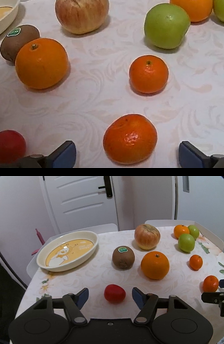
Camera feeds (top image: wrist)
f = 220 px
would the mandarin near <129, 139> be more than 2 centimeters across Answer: yes
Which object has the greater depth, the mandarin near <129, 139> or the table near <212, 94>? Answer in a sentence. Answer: Comparing the mandarin near <129, 139> with the table near <212, 94>, the object at greater depth is the table.
